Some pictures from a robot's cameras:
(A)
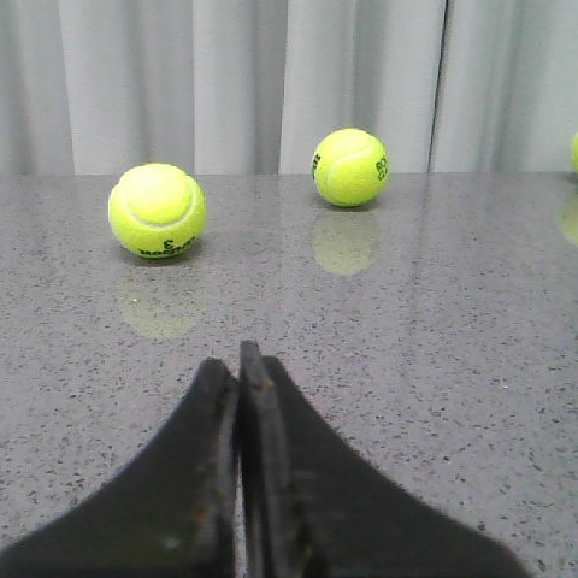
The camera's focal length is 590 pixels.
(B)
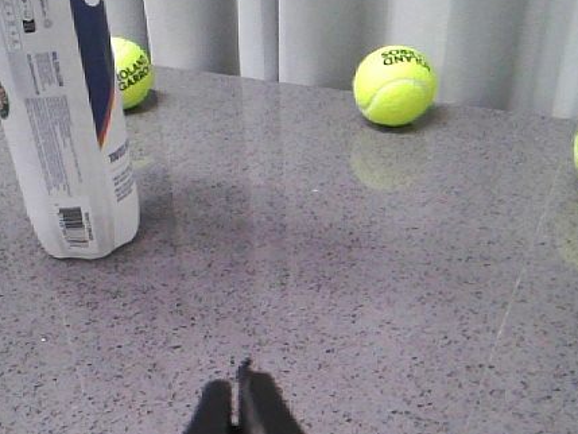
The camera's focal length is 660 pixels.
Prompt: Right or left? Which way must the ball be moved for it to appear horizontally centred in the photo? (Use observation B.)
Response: Left.

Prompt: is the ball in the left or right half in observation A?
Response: Left.

